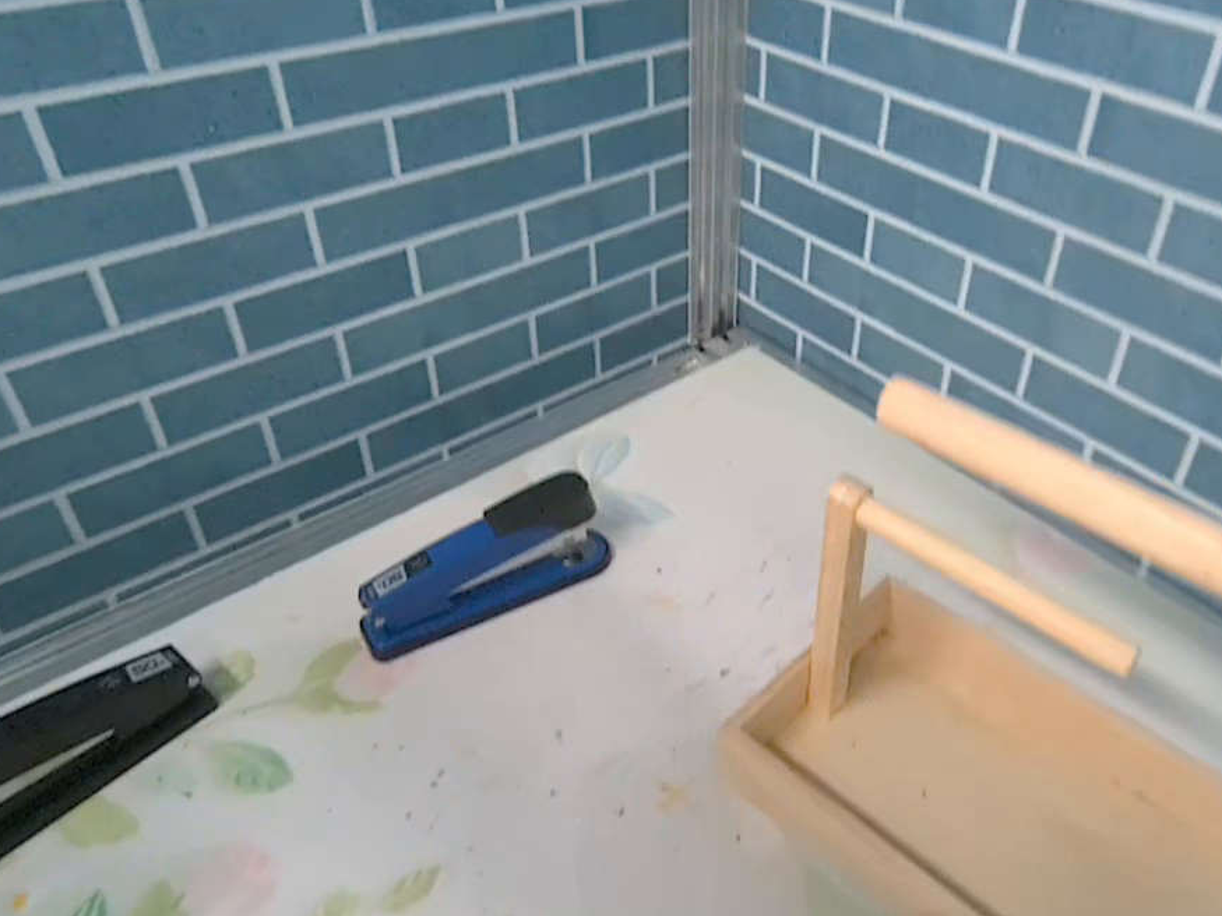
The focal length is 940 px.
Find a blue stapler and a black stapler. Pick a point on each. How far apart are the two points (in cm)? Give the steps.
Blue stapler: pixel (485, 562), depth ≈ 56.6 cm
Black stapler: pixel (27, 768), depth ≈ 44.8 cm
Difference in the image plane ≈ 20.9 cm
Depth difference = 56.6 - 44.8 = 11.8 cm
Straight-line distance = sqrt(difference in the image plane^2 + depth difference^2) = sqrt(20.9^2 + 11.8^2) = 24.0 cm
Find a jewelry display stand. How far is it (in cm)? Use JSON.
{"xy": [1106, 817], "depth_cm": 49.7}
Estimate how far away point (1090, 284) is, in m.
0.61
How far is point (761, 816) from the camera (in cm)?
48.8
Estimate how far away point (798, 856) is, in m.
0.47
